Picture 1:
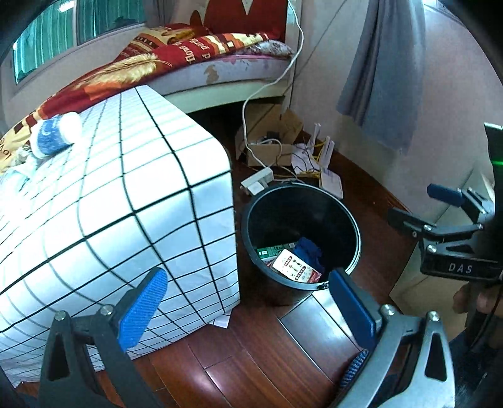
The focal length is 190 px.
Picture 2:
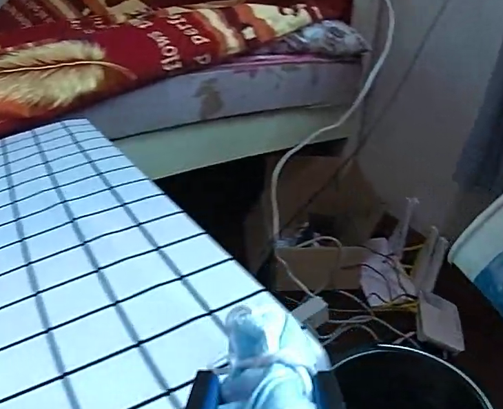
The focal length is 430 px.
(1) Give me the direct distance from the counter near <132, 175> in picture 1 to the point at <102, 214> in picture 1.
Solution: It's about 39mm.
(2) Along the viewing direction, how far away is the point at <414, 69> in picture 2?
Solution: I'd say 921mm.
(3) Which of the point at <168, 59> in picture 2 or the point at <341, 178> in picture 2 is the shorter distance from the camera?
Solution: The point at <168, 59> in picture 2, it seems.
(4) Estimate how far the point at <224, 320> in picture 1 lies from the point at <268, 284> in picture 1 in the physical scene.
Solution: 191mm
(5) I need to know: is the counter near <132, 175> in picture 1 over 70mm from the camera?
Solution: Yes.
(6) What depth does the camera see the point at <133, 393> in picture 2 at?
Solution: Close to 186mm.
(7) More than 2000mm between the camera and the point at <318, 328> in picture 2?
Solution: No.
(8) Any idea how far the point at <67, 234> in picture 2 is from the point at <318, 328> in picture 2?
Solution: approx 619mm
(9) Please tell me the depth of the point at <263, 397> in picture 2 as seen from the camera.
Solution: Somewhere near 93mm.
